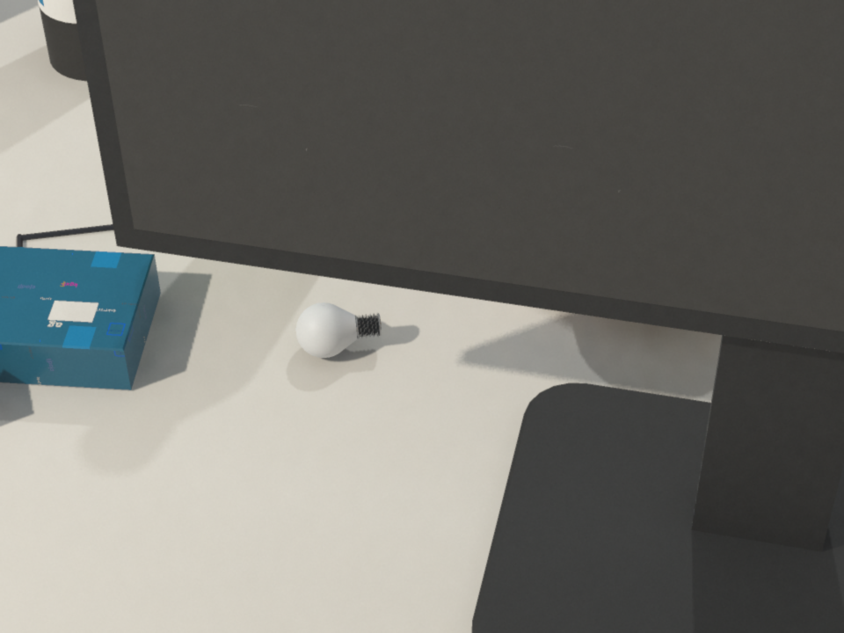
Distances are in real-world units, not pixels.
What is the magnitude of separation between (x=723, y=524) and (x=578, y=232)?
0.173 m

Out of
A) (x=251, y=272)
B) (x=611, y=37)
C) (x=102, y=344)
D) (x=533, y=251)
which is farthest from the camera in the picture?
(x=251, y=272)

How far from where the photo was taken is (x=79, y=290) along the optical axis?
31.18 inches

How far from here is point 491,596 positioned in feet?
2.227

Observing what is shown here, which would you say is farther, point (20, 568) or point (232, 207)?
point (20, 568)

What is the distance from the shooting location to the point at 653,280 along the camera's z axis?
1.968 ft

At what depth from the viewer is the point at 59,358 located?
0.769 m

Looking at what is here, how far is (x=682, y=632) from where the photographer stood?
26.18 inches

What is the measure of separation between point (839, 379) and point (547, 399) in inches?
6.65

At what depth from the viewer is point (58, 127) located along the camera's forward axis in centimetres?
93.3

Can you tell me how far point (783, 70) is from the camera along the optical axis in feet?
1.732

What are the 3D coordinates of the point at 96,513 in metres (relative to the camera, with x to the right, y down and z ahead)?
(-0.144, 0.087, 0.726)

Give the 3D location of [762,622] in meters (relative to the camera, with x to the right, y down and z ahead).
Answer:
(0.139, 0.124, 0.668)

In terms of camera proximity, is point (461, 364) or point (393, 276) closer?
point (393, 276)

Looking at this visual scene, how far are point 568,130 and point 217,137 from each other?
0.131 m

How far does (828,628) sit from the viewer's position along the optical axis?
666 mm

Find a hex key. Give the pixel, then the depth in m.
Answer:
[61,233], 0.862 m

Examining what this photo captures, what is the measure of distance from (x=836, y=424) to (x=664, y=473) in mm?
105
